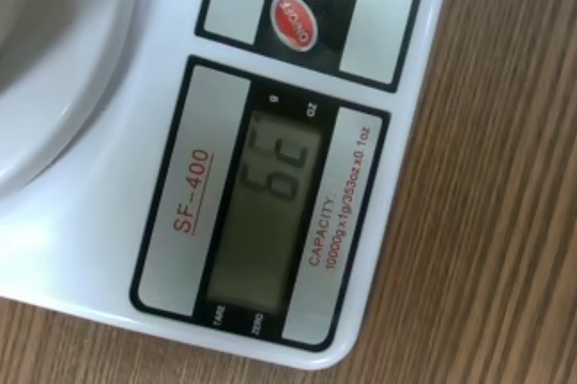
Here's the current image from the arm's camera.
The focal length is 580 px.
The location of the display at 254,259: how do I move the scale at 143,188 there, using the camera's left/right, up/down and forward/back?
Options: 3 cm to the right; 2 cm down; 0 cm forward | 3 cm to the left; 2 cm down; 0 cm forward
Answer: 3 cm to the right; 2 cm down; 0 cm forward
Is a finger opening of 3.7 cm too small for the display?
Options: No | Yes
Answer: No
